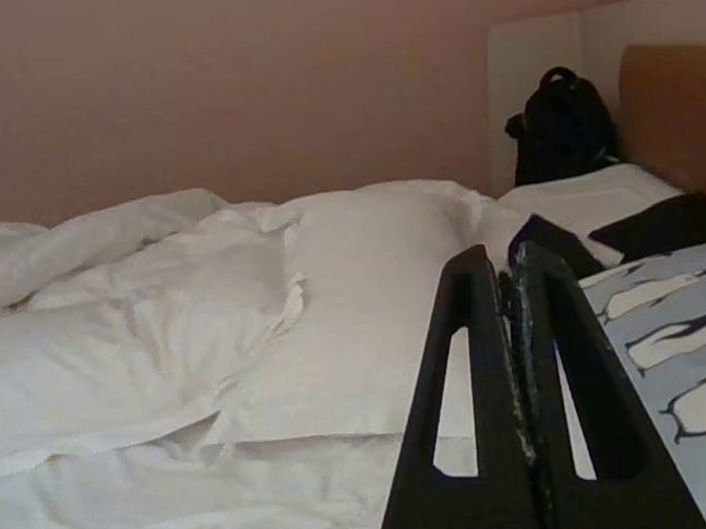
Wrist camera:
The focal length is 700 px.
If I drew a straight line from the spot at [193, 322] to the spot at [99, 74], how long would it be, in feet?
Answer:
Just about 5.4 ft.
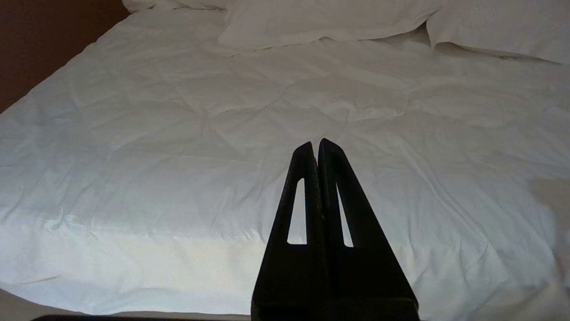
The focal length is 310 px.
If I drew a straight line from the spot at [339, 77] to the spot at [54, 173], how long would it be, in feet?
Answer:
Just about 2.1 ft.
